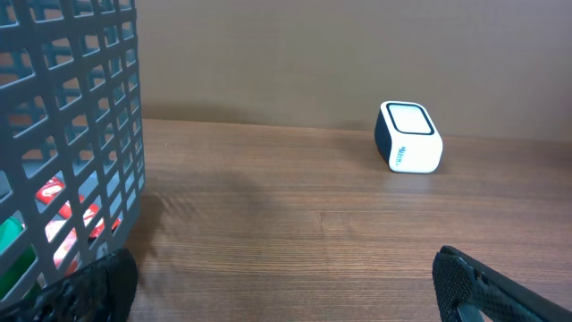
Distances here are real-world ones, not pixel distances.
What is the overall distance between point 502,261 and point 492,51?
0.443 m

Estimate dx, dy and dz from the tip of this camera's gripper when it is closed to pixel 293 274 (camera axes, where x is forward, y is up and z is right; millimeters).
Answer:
(203, -82, 7)

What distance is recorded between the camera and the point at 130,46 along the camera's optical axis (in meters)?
0.266

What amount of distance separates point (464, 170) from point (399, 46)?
26.3 centimetres

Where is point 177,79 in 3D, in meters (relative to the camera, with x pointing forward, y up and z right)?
(0.570, 0.162, -0.217)

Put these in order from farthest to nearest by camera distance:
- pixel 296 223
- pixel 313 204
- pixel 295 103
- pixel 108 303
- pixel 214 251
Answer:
pixel 295 103 > pixel 313 204 > pixel 296 223 > pixel 214 251 > pixel 108 303

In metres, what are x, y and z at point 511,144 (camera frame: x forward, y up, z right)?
(0.643, 0.038, 0.502)

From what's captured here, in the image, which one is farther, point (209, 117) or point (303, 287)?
point (209, 117)

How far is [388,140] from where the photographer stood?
49.4cm

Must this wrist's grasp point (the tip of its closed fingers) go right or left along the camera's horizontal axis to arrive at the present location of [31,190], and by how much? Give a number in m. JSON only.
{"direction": "left", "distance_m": 0.131}

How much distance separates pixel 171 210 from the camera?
14.36 inches

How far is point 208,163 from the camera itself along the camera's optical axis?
1.545ft

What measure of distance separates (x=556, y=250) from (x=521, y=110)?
41.3 cm

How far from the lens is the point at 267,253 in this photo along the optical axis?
0.319 metres

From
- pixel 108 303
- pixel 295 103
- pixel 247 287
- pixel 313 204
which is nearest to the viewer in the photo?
pixel 108 303

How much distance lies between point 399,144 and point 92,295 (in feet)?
1.530

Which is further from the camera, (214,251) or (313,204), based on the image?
(313,204)

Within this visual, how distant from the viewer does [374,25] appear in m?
0.538

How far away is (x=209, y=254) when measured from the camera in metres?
0.311

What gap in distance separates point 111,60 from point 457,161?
571 mm

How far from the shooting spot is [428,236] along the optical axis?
1.192 ft

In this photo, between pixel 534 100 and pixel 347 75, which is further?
pixel 534 100

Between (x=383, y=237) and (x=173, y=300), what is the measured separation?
0.796 ft

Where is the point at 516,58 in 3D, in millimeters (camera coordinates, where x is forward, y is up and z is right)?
(585, 210, 466)

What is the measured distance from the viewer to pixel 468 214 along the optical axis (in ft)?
1.341

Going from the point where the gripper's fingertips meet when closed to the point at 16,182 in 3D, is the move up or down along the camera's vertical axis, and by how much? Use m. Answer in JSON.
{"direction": "up", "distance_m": 0.024}

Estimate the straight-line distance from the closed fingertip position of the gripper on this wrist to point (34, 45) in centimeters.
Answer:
16.2
